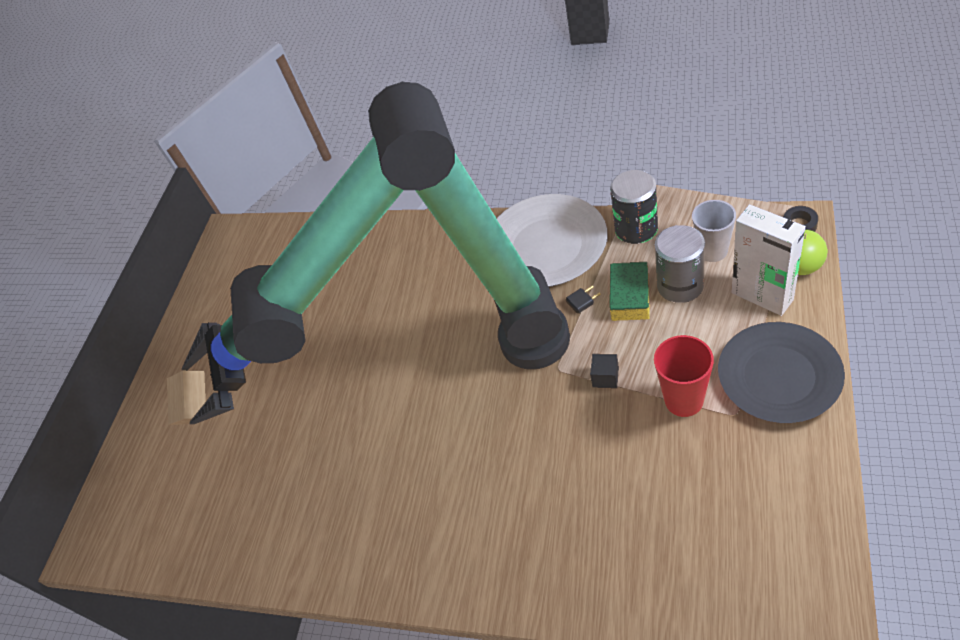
1. Depth estimate for the block near (604, 371), please. Report lengths in metres.
1.22
2. Let me check the distance from the spot at pixel (686, 231) to the block near (604, 371). Report lengths in metres.
0.25
3. Figure out the depth difference between the spot at pixel (593, 208) and the closer spot at pixel (686, 231)
Report lengths in metres.
0.19
4. Looking at this photo, what's the depth of the can near (680, 263)? Report lengths in metres.
1.22
5. Estimate the distance between the camera and the spot at pixel (777, 358). Report lengths in metres.
1.21
6. the sponge near (629, 291) or the spot at pixel (642, 64) nearer to camera
sponge near (629, 291)
7. Is the spot at pixel (736, 287) nearer than 0.9 m to the camera or not? (Y/N)
N
